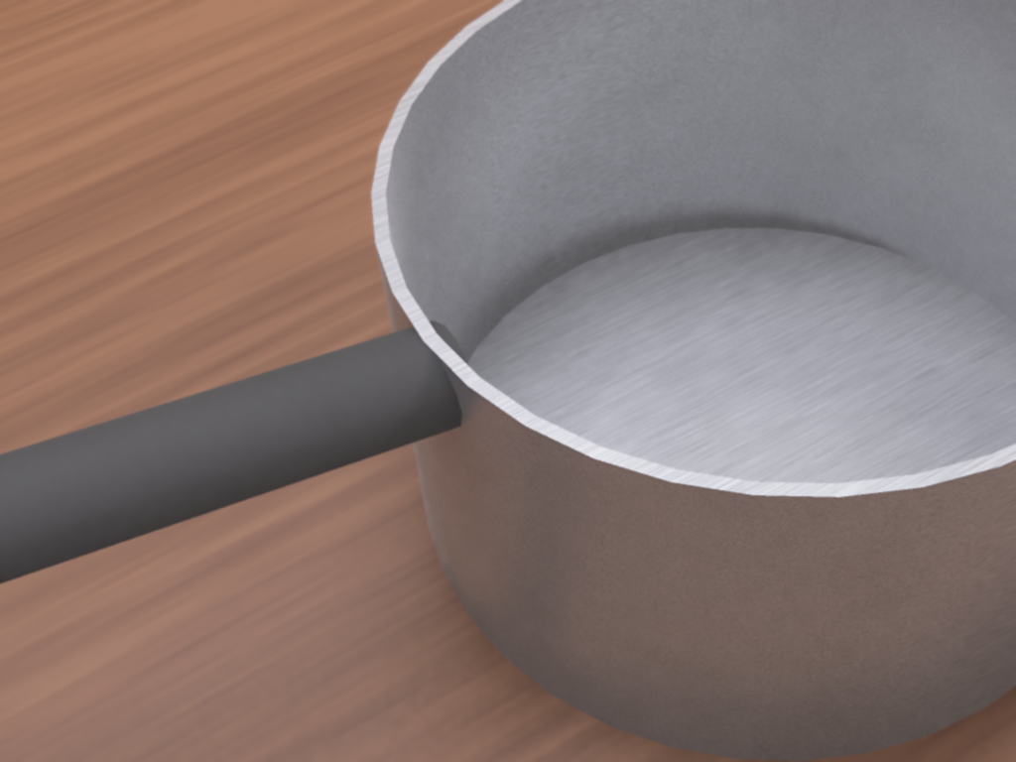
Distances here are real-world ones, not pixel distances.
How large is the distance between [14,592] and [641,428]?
156 mm

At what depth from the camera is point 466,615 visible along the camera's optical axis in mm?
423

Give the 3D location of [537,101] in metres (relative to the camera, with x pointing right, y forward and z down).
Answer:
(0.007, 0.444, -0.068)

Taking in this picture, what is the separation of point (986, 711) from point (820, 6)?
0.561 ft

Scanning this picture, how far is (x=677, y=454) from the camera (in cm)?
44.6

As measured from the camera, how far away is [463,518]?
15.26 inches

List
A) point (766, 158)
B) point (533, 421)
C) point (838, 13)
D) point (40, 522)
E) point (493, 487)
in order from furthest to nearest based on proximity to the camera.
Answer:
1. point (766, 158)
2. point (838, 13)
3. point (493, 487)
4. point (533, 421)
5. point (40, 522)

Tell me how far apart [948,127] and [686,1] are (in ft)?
0.236

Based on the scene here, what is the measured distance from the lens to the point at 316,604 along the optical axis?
42.7cm

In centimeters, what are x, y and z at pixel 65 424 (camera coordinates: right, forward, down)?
(-11.3, 46.9, 1.1)

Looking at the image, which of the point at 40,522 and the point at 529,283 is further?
the point at 529,283

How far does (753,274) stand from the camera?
0.486 m

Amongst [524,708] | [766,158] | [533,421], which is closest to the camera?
[533,421]

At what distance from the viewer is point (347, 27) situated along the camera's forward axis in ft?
1.881

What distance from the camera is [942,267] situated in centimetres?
48.1

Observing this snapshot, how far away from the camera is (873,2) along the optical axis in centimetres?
43.8

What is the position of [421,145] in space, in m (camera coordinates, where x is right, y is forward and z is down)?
(-0.019, 0.409, -0.053)

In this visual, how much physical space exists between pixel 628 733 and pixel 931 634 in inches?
2.91

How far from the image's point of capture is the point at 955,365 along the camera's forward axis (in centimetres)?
46.1

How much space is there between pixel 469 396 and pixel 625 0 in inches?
5.39

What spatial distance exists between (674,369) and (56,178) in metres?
0.195
